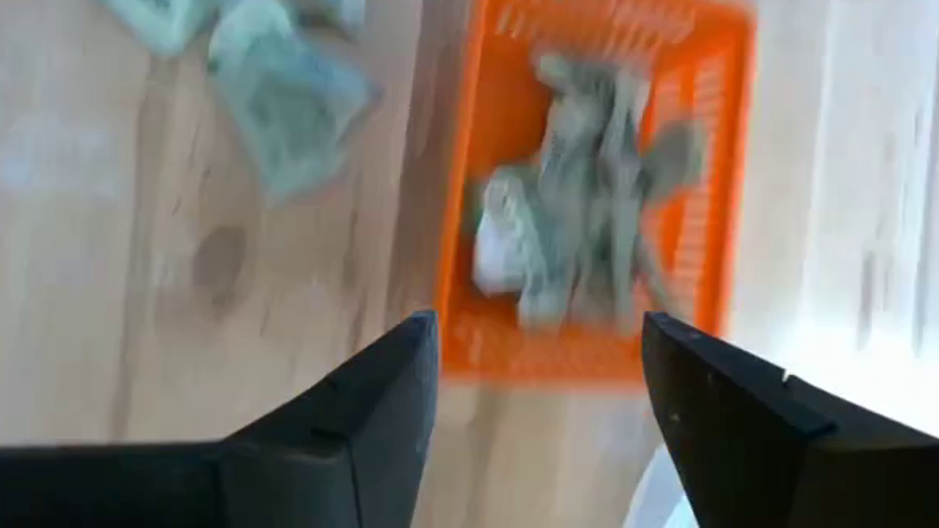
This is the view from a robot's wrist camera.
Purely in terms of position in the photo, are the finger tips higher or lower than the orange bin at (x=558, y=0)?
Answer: lower
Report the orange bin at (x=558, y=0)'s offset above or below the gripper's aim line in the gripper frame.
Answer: 74 mm up
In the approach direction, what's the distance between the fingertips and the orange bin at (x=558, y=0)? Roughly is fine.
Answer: 133 mm
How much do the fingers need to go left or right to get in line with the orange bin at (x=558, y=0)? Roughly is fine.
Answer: 16 mm right
